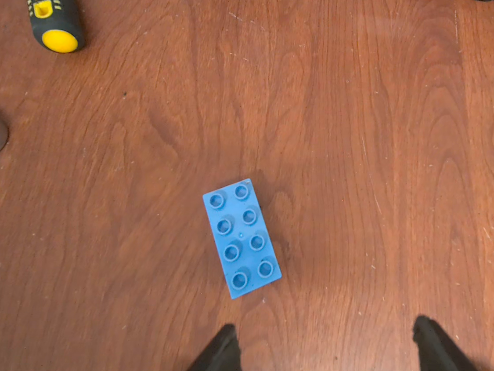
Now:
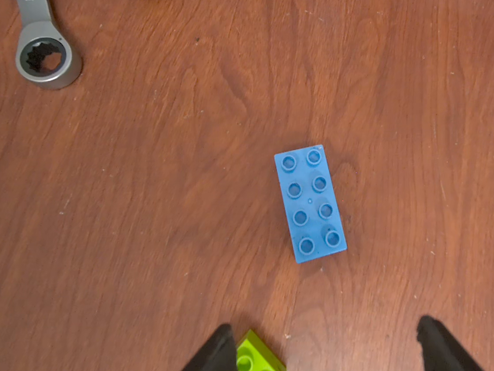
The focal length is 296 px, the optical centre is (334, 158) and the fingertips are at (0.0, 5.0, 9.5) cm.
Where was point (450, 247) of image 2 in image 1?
[390, 259]
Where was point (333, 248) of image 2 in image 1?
[266, 279]
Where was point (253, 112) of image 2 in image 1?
[185, 155]
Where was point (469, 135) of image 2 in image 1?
[398, 148]
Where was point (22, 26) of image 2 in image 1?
out of view
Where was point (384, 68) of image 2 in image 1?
[310, 97]
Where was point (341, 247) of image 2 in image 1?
[275, 276]
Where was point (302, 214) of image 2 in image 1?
[233, 249]
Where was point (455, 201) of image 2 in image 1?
[390, 213]
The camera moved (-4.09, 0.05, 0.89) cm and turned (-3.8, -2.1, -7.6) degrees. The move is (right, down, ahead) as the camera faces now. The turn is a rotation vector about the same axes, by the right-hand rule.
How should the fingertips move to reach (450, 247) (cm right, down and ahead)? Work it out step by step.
In image 1: (390, 259)
Lens distortion: small
Corrected for the turn = (390, 259) rotated by (3.8, 2.1, 7.6) degrees = (388, 245)
Shift in x = 388 - 450 = -62 px
Pixels from centre = 388 - 334 = 54 px
Depth = (focal length × move right - pixels from centre × move ahead) / shift = (296 × (-4.09) - 54 × 0.89) / (-62) = (-1210.64 - 48.06) / (-62) = -1258.7 / (-62) = 20.3 cm
Right of the camera ≈ 8.0 cm
Down from the camera ≈ 5.7 cm
From the fingertips = (right, down, depth) - fingertips = (8.0, 5.7, 20.3) - (0.0, 5.0, 9.5) = (8.0, 0.7, 10.8) cm
Would closing now pinch that exact spot? no
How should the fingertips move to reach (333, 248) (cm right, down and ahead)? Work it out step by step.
In image 1: (266, 279)
Lens distortion: small
Corrected for the turn = (266, 279) rotated by (3.8, 2.1, 7.6) degrees = (265, 247)
Shift in x = 265 - 333 = -68 px
Pixels from centre = 265 - 334 = -69 px
Depth = (focal length × move right - pixels from centre × move ahead) / shift = (296 × (-4.09) - (-69) × 0.89) / (-68) = (-1210.64 - (-61.41)) / (-68) = -1149.23 / (-68) = 16.9 cm
Right of the camera ≈ 0.0 cm
Down from the camera ≈ 4.8 cm
From the fingertips = (right, down, depth) - fingertips = (0.0, 4.8, 16.9) - (0.0, 5.0, 9.5) = (0.0, -0.2, 7.4) cm
Would closing now pinch that exact spot? no
